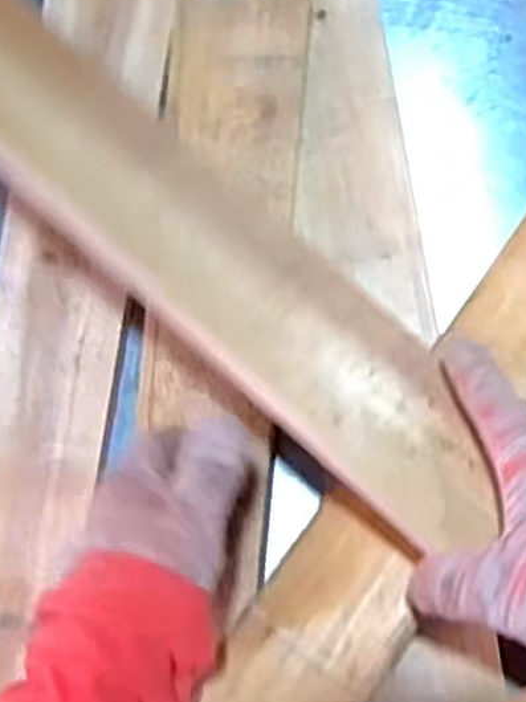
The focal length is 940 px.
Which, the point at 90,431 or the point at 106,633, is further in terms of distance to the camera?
the point at 90,431

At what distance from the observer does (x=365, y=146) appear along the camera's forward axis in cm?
55.1

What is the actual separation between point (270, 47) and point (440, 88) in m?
0.101

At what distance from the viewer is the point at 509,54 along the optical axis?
0.566 m

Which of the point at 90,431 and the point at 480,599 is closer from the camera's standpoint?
the point at 480,599

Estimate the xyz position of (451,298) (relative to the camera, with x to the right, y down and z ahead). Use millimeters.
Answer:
(107, -29, 532)

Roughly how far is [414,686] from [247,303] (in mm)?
231

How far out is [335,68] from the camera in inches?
22.10

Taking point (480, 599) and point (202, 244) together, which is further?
point (202, 244)

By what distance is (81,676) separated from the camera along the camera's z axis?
1.208 ft

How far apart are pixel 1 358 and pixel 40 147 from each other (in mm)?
152

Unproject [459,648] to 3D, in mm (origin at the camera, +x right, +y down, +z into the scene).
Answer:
(107, 163, 495)

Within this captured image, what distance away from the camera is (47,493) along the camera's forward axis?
53.7 centimetres

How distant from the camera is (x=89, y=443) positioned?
53.7 cm

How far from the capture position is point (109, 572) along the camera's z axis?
39.2 cm

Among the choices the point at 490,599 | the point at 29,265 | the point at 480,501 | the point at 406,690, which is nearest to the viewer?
the point at 490,599

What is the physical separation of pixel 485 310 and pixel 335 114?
0.491 ft

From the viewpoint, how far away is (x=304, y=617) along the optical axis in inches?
17.99

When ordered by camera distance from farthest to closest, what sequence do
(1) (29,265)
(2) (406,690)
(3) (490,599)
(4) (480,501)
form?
(1) (29,265), (2) (406,690), (4) (480,501), (3) (490,599)

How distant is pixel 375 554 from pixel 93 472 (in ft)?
0.563

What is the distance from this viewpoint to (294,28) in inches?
21.63

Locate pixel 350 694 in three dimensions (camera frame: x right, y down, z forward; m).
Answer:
(0.042, 0.165, 0.436)

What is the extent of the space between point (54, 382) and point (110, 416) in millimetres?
39
